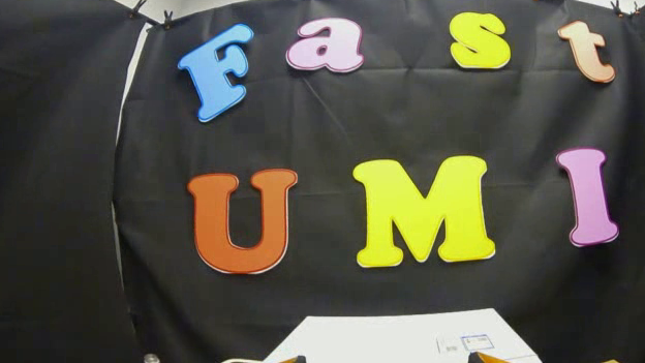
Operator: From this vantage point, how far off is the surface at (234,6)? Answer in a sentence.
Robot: In camera coordinates, the surface at (234,6) has a depth of 983 millimeters.
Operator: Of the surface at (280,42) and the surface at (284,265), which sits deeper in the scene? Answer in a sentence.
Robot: Of the surface at (280,42) and the surface at (284,265), the more remote from the camera is the surface at (280,42).
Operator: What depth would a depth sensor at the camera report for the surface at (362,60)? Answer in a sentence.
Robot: The surface at (362,60) is at a depth of 862 millimeters.
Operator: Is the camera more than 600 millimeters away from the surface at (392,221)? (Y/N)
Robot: Y.
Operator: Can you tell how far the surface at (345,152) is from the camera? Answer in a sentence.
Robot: From the viewpoint of this photo, the surface at (345,152) is 821 millimeters away.
